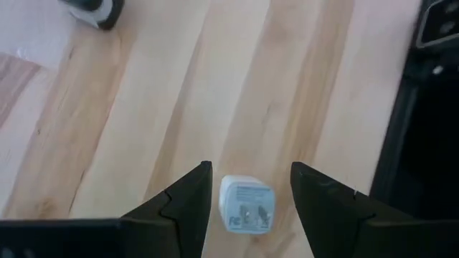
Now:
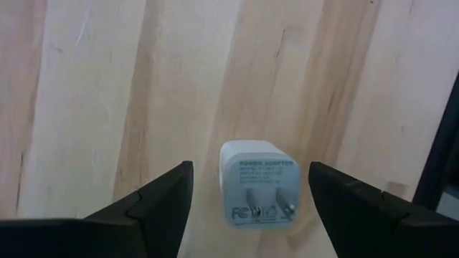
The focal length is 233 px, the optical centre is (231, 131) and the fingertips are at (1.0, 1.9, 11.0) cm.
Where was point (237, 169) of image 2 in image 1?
[235, 191]
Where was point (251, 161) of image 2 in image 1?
[244, 187]
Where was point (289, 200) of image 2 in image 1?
[267, 212]
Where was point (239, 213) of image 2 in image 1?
[234, 221]
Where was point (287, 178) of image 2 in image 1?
[266, 199]
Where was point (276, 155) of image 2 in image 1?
[260, 184]
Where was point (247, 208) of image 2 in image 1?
[240, 218]
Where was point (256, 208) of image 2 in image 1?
[245, 218]
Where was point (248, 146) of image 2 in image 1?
[242, 178]
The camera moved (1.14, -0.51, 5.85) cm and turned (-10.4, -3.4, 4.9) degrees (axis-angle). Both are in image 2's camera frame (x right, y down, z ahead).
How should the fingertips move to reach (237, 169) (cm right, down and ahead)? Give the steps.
In image 1: (235, 191)
Lens distortion: small
Without the rotation = (235, 191) rotated by (10.4, 3.4, -4.9) degrees = (252, 146)
Parallax in y = 146 - 169 = -23 px
Pixels from centre = 146 - 131 = 15 px
Depth = (focal length × move down - pixels from centre × move ahead) / parallax = (233 × (-0.51) - 15 × 5.85) / (-23) = (-118.83 - 87.75) / (-23) = -206.58 / (-23) = 9.0 cm
Right of the camera = (x - centre x) × depth / focal length = (237 - 231) × 9.0 / 233 = 0.2 cm
Down from the camera = (y - centre y) × depth / focal length = (169 - 131) × 9.0 / 233 = 1.5 cm
From the fingertips = (right, down, depth) - fingertips = (0.2, 1.5, 9.0) - (1.0, 1.9, 11.0) = (-0.8, -0.4, -2.0) cm
Between the fingers? maybe
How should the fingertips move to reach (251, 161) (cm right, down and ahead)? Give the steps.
In image 1: (244, 187)
Lens distortion: small
Without the rotation = (244, 187) rotated by (10.4, 3.4, -4.9) degrees = (260, 142)
Parallax in y = 142 - 161 = -19 px
Pixels from centre = 142 - 131 = 11 px
Depth = (focal length × move down - pixels from centre × move ahead) / parallax = (233 × (-0.51) - 11 × 5.85) / (-19) = (-118.83 - 64.35) / (-19) = -183.18 / (-19) = 9.6 cm
Right of the camera = (x - centre x) × depth / focal length = (251 - 231) × 9.6 / 233 = 0.8 cm
Down from the camera = (y - centre y) × depth / focal length = (161 - 131) × 9.6 / 233 = 1.2 cm
From the fingertips = (right, down, depth) - fingertips = (0.8, 1.2, 9.6) - (1.0, 1.9, 11.0) = (-0.2, -0.7, -1.4) cm
Between the fingers? maybe
